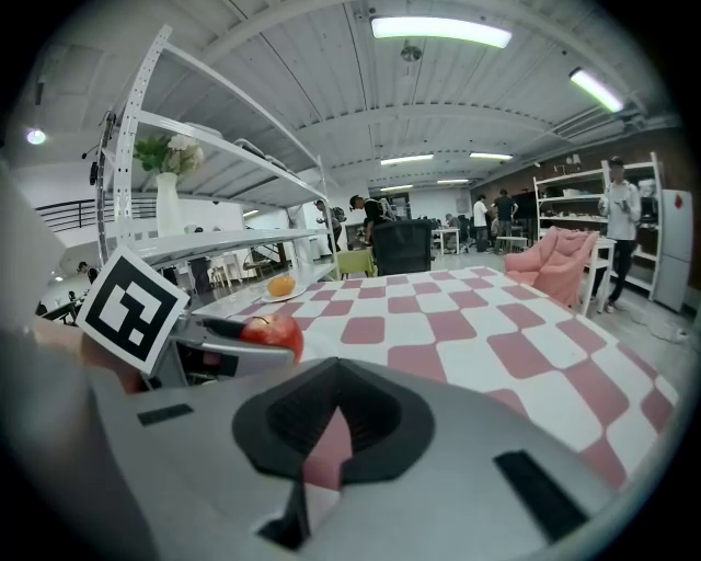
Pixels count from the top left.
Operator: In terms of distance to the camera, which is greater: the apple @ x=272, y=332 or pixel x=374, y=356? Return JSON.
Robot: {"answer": "pixel x=374, y=356"}
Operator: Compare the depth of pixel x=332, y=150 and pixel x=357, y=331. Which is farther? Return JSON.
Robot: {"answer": "pixel x=332, y=150"}
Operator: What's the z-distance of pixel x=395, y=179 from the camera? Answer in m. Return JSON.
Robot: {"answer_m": 4.755}
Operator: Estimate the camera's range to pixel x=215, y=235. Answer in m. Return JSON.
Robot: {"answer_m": 0.493}
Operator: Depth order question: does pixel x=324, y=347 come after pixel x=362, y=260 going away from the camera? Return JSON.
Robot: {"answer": false}
